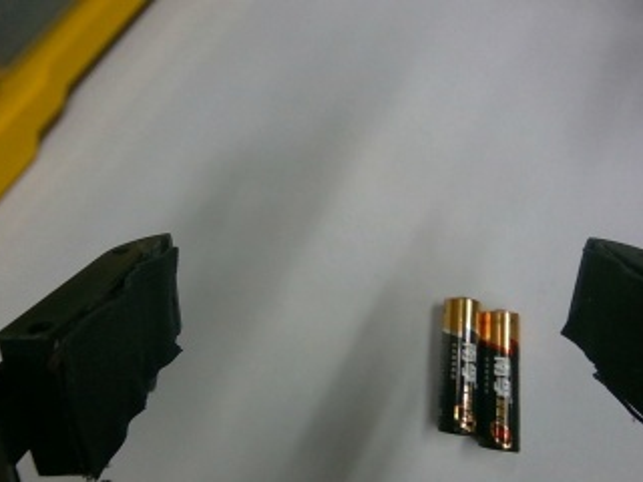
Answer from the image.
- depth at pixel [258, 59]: 21 centimetres
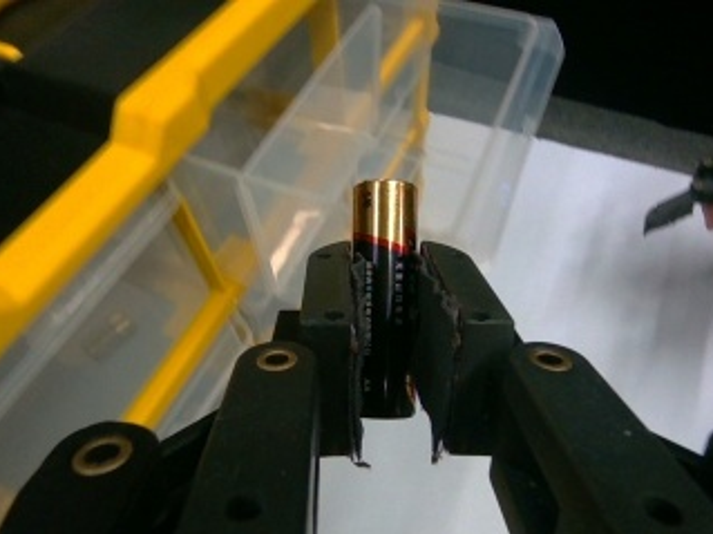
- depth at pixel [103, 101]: 14 centimetres
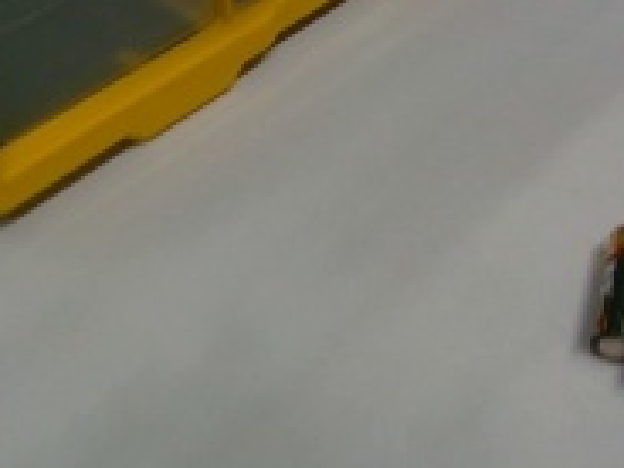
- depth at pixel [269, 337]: 24 centimetres
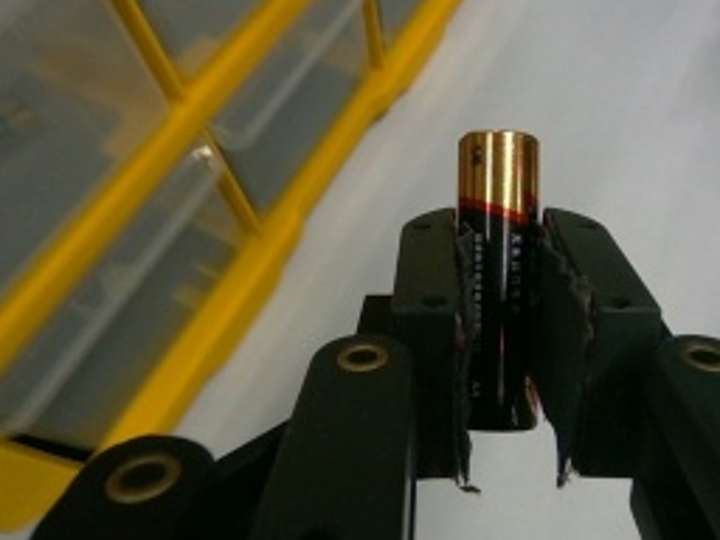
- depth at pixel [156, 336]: 27 centimetres
